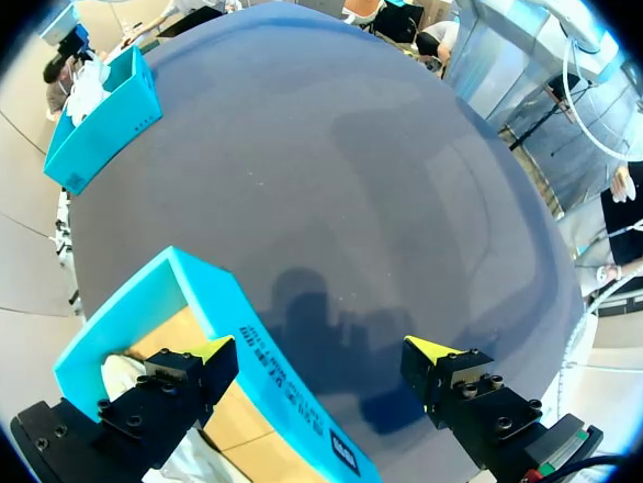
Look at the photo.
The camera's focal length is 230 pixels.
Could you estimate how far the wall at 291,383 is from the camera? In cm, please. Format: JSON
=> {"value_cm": 21.3}
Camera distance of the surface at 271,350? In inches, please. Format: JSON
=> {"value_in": 9.3}
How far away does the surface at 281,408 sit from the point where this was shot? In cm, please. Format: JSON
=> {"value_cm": 14.5}
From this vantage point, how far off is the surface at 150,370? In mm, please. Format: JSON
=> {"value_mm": 58}
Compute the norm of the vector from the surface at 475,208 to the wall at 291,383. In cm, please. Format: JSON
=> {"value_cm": 39.0}
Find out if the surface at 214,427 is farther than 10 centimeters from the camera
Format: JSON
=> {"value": true}
